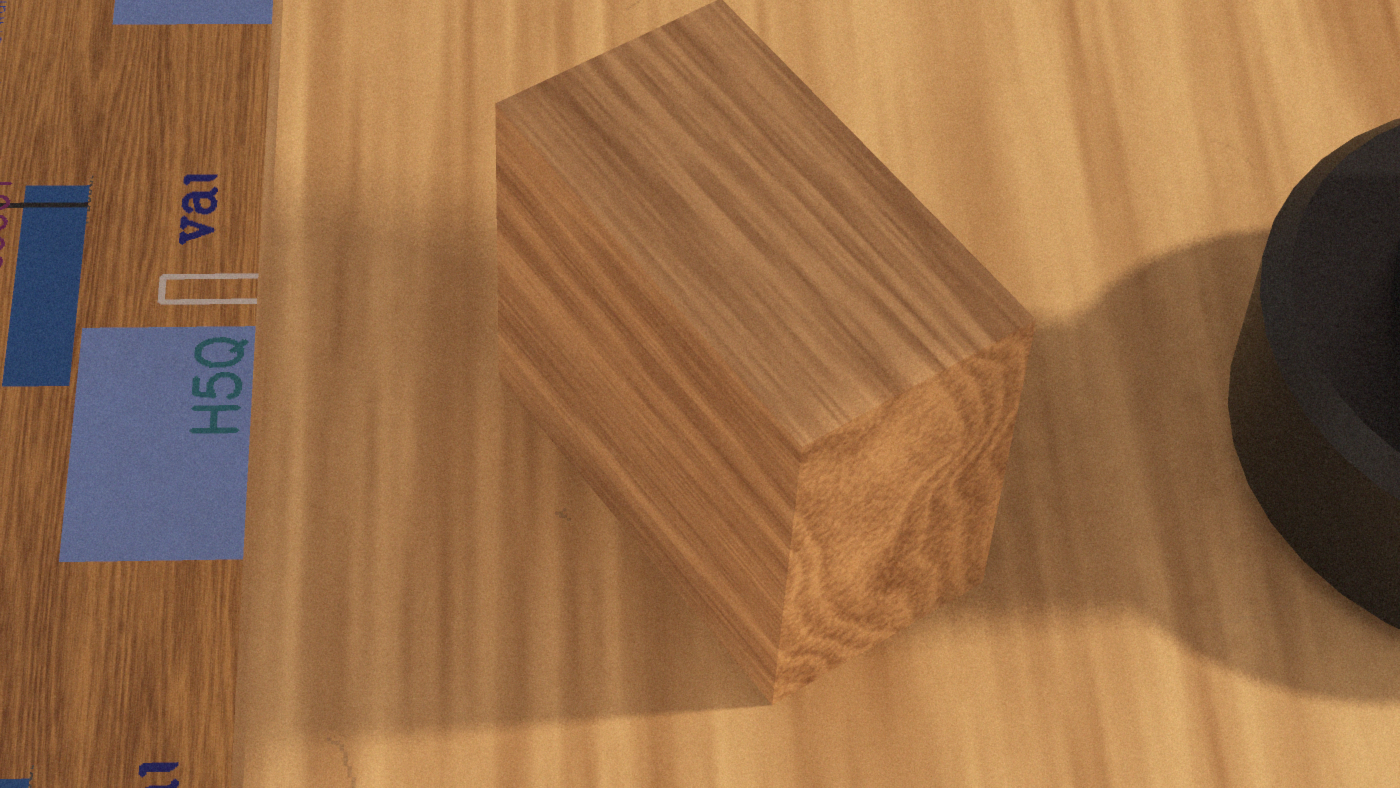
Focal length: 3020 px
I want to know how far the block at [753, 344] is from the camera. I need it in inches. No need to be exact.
16 inches.
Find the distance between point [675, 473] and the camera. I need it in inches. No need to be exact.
17 inches.
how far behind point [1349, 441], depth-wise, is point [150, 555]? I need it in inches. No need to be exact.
30 inches.
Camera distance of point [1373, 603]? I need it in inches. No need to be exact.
18 inches.
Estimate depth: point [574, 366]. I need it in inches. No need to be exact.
18 inches.
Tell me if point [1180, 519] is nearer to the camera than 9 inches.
No.
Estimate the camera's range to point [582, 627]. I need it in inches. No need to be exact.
18 inches.
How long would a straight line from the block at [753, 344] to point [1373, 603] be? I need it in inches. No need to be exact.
4 inches.
